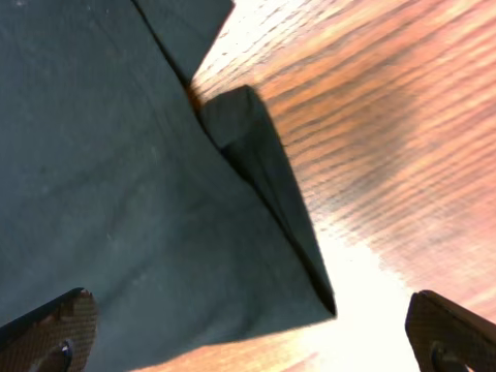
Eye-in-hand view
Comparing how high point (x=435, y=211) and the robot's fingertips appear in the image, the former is higher.
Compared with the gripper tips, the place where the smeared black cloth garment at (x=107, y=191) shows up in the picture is higher.
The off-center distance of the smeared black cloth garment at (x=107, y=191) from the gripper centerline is 8cm to the left.
